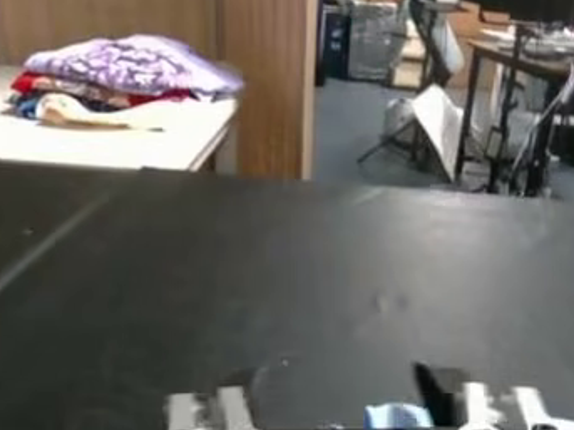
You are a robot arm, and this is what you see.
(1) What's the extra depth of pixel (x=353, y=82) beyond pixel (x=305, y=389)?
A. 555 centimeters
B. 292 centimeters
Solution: A. 555 centimeters
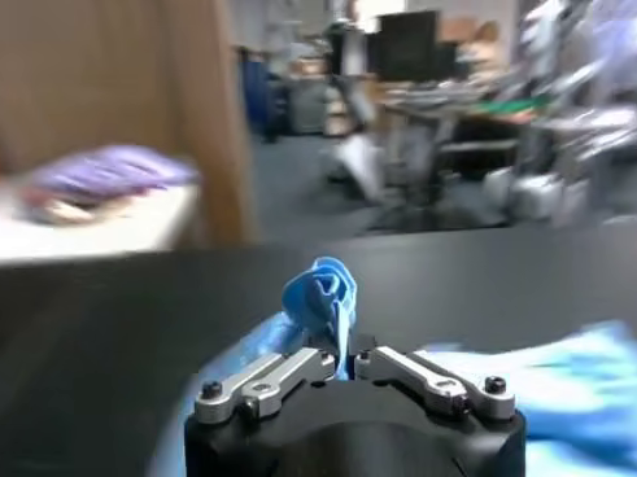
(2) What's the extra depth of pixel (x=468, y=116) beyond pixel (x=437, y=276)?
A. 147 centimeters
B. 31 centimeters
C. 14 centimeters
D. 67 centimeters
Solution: A. 147 centimeters
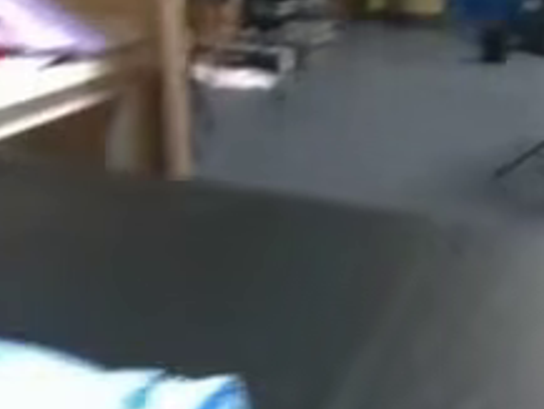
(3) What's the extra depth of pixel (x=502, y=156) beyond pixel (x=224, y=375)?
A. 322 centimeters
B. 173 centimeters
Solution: A. 322 centimeters
